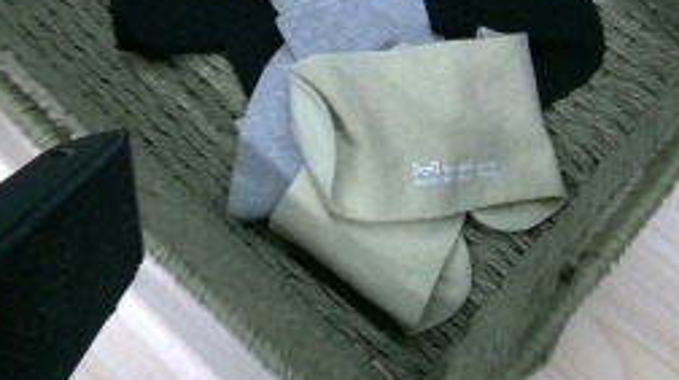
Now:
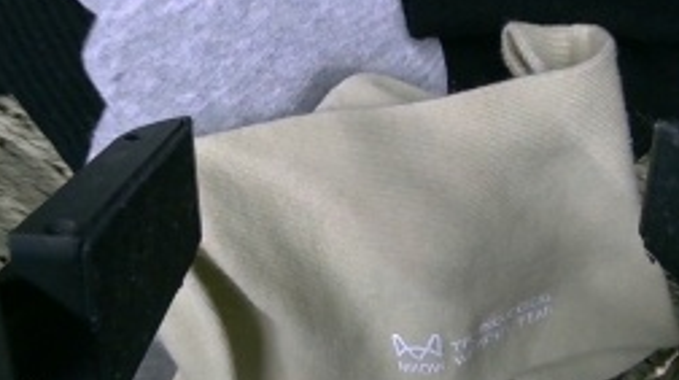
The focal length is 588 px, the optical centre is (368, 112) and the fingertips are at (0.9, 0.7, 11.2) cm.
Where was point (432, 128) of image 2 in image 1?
[439, 56]
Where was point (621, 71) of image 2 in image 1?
[530, 48]
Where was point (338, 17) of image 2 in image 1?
[398, 21]
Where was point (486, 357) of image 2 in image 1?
[460, 188]
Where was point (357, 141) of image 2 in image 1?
[405, 64]
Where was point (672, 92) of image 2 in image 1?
[558, 73]
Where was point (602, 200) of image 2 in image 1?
[523, 109]
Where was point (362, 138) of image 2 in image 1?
[407, 63]
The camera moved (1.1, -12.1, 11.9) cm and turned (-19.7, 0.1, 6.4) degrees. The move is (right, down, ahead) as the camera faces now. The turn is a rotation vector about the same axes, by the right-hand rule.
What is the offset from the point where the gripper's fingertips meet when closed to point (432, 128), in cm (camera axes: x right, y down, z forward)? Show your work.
Same point in image 1: (439, 56)
Lens distortion: small
With the camera's turn undone = (439, 56) rotated by (19.7, -0.1, -6.4) degrees = (426, -172)
Parallax in y = -172 − 128 = -300 px
Pixels from centre = -172 − 112 = -284 px
Depth = (focal length × move down − pixels from centre × move ahead) ÷ parallax = (588 × (-12.1) − (-284) × 11.9) ÷ (-300) = (-7114.8 − (-3379.6)) ÷ (-300) = -3735.2 ÷ (-300) = 12.5 cm
Right of the camera = (x − centre x) × depth ÷ focal length = (432 − 368) × 12.5 ÷ 588 = 1.4 cm
Down from the camera = (y − centre y) × depth ÷ focal length = (128 − 112) × 12.5 ÷ 588 = 0.3 cm
Offset = (right, down, depth) − fingertips = (1.4, 0.3, 12.5) − (0.9, 0.7, 11.2) = (0.5, -0.4, 1.3) cm
Between the fingers? maybe
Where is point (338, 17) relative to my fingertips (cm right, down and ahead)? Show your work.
Same point in image 1: (398, 21)
Lens distortion: small
With the camera's turn undone = (398, 21) rotated by (19.7, -0.1, -6.4) degrees = (377, -210)
Parallax in y = -210 − 17 = -227 px
Pixels from centre = -210 − 112 = -322 px
Depth = (focal length × move down − pixels from centre × move ahead) ÷ parallax = (588 × (-12.1) − (-322) × 11.9) ÷ (-227) = (-7114.8 − (-3831.8)) ÷ (-227) = -3283 ÷ (-227) = 14.5 cm
Right of the camera = (x − centre x) × depth ÷ focal length = (338 − 368) × 14.5 ÷ 588 = -0.7 cm
Down from the camera = (y − centre y) × depth ÷ focal length = (17 − 112) × 14.5 ÷ 588 = -2.3 cm
Offset = (right, down, depth) − fingertips = (-0.7, -2.3, 14.5) − (0.9, 0.7, 11.2) = (-1.6, -3.0, 3.3) cm
Between the fingers? no
